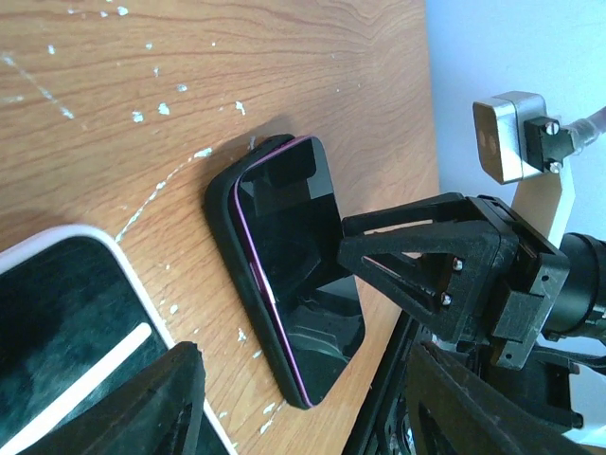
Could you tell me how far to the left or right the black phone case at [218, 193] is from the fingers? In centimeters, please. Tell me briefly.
From here, 3.6 cm to the left.

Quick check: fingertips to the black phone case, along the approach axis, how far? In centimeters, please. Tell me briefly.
7.4 cm more.

